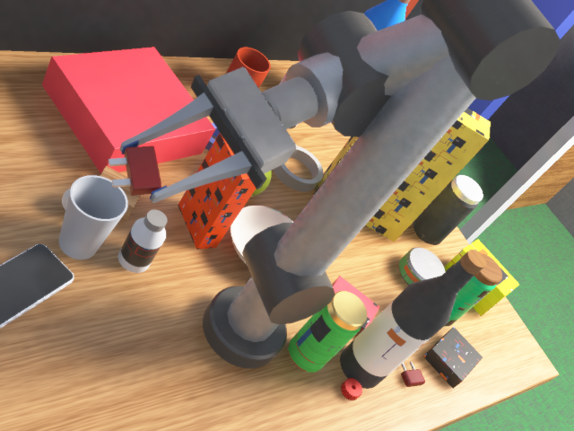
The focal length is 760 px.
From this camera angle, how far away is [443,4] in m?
0.736

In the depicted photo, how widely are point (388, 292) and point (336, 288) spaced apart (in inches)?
5.42

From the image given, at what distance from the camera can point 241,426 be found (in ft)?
3.393

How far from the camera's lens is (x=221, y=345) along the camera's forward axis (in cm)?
107.2

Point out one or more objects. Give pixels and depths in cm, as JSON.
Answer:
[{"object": "gear", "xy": [352, 389], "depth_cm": 114.8}, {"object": "box", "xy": [453, 357], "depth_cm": 127.7}, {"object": "cup", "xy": [86, 228], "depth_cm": 101.9}, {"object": "bottle", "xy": [407, 323], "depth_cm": 106.8}]

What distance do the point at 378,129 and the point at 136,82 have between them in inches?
23.23

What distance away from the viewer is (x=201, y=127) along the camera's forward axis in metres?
1.285

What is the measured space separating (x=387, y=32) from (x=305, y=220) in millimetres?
259

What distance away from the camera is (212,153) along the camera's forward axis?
1145mm

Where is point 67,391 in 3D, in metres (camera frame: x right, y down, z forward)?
(-0.275, 0.220, 0.949)

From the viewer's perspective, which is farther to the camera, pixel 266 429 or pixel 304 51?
pixel 266 429

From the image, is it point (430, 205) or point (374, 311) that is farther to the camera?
point (430, 205)

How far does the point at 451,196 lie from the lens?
1.407m

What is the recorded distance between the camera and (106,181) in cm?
105.6

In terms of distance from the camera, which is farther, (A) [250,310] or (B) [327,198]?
(A) [250,310]

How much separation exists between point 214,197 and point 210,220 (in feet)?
0.127

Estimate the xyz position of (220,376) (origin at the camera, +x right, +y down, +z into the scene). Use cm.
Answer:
(-9.4, 22.8, 106.8)

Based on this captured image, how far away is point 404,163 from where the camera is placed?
32.95 inches
